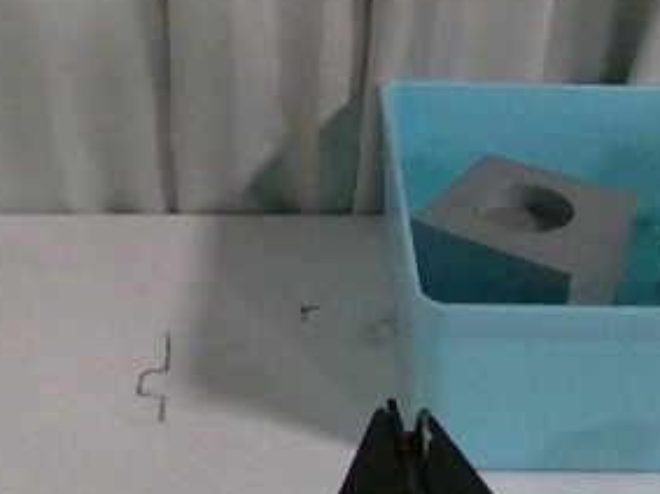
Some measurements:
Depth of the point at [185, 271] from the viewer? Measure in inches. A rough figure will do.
23

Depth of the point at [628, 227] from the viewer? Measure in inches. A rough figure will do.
19

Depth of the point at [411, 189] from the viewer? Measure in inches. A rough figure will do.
24

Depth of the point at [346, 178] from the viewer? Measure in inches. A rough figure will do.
25

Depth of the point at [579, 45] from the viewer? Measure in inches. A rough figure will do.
23

